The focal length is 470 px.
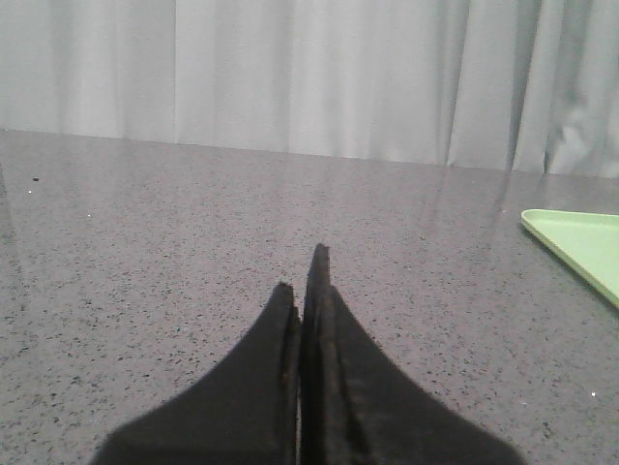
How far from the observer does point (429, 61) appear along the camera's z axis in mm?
723

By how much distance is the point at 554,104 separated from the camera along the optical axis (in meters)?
0.76

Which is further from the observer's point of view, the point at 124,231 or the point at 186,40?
the point at 186,40

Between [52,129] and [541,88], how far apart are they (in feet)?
2.52

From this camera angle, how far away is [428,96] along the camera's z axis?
0.74 meters

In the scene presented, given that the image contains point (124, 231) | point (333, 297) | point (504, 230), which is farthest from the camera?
point (504, 230)

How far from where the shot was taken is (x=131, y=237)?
1.330 feet

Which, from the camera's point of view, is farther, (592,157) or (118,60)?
(592,157)

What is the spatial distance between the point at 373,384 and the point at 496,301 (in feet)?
1.00

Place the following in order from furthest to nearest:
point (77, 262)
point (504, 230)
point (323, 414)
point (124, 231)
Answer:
point (504, 230) → point (124, 231) → point (77, 262) → point (323, 414)

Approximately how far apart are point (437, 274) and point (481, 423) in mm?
162

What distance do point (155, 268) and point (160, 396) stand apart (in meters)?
0.14

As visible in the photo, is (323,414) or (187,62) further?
(187,62)

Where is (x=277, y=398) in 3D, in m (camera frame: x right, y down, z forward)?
(-0.005, 0.027, 0.068)

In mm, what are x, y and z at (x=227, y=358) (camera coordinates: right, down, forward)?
(-15, 26, 84)

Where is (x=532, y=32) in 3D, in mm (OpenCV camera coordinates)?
(330, -265, 710)

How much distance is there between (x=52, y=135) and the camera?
748 mm

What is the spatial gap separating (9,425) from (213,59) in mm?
610

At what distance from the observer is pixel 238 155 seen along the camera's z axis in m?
0.72

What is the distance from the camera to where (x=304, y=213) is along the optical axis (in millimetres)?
492

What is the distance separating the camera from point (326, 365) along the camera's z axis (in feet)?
0.27

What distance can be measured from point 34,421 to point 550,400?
253 millimetres

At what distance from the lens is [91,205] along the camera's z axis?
47.0 centimetres
